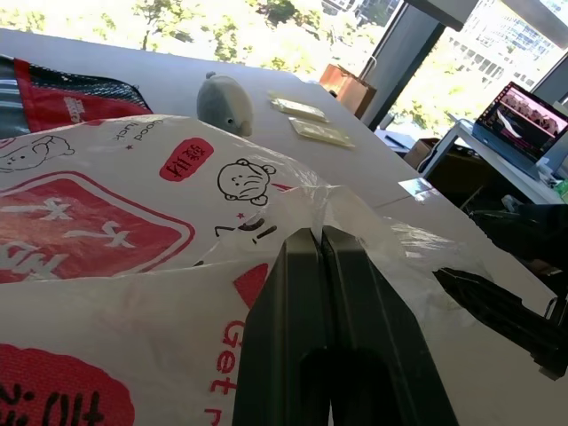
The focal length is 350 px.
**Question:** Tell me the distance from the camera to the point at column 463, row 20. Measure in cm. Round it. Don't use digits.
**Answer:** One hundred thirteen centimetres.

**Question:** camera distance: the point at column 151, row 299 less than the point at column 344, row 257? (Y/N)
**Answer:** N.

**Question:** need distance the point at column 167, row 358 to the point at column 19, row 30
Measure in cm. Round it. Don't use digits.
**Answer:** Fifty centimetres.

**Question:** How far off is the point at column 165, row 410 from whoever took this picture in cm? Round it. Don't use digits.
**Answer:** Nine centimetres.

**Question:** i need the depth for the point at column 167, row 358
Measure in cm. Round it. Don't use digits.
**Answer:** Nine centimetres.

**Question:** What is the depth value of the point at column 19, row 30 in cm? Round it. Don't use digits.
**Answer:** Forty-one centimetres.

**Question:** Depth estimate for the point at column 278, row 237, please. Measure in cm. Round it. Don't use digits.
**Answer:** Eleven centimetres.

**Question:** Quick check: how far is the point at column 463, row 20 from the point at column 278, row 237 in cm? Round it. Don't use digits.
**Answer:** One hundred thirty-four centimetres.

